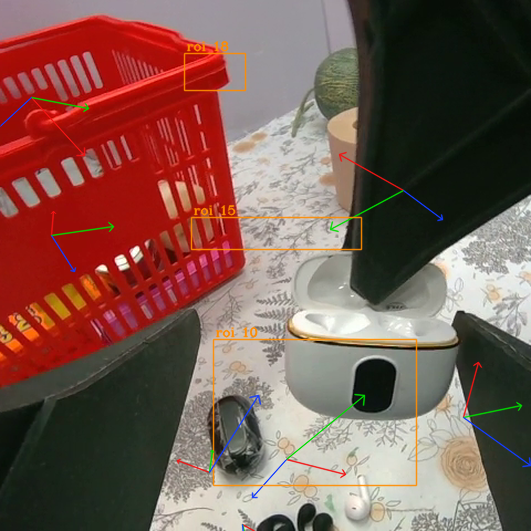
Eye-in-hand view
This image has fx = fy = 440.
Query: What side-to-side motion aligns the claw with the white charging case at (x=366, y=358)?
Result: right: 1.2 cm
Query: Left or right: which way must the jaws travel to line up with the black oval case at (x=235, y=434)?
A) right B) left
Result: B)
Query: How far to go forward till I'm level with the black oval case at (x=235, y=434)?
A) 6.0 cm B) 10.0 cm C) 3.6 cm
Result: C)
